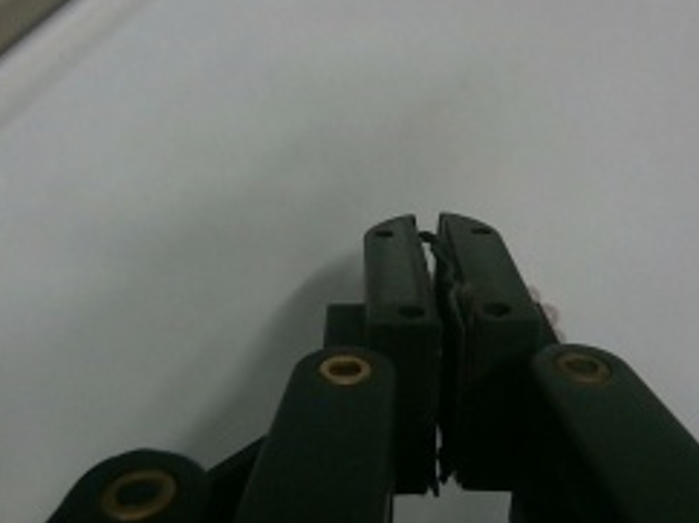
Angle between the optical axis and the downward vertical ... 19°
